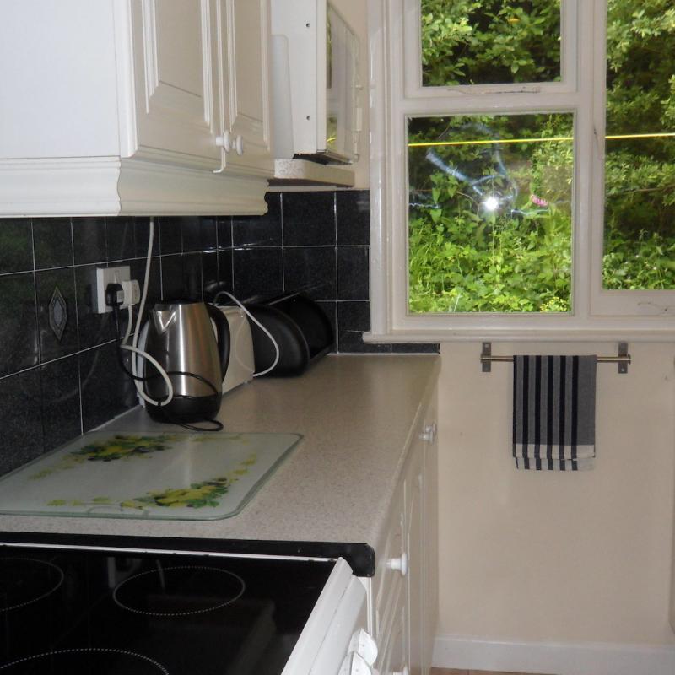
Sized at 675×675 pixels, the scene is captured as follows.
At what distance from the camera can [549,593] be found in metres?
2.80

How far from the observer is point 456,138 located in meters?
2.72

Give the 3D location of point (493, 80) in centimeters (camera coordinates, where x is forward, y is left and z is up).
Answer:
(269, -47, 77)

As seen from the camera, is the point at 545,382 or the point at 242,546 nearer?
the point at 242,546

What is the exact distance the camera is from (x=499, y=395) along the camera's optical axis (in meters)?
2.74

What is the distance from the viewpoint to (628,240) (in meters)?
2.68

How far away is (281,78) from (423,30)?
99 centimetres

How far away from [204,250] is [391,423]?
98 centimetres

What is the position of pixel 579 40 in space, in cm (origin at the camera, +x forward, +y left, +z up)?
(261, -71, 87)

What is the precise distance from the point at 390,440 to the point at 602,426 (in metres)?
1.21

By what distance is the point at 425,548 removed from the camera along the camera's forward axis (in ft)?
7.63

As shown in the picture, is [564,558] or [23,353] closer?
[23,353]

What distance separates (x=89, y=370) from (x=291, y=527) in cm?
76

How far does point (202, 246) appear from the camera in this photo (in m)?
2.56

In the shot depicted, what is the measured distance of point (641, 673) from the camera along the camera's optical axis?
2756mm

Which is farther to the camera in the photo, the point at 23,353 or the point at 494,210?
the point at 494,210

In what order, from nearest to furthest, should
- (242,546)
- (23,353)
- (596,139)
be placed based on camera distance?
1. (242,546)
2. (23,353)
3. (596,139)

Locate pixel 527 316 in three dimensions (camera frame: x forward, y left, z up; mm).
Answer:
(2742, -586, 64)

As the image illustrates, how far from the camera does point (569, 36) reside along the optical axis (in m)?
2.62

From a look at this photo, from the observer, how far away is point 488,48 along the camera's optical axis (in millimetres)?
2674

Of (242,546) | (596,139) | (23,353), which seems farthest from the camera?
(596,139)

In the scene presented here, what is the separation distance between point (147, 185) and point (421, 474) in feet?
3.89

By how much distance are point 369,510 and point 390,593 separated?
264mm
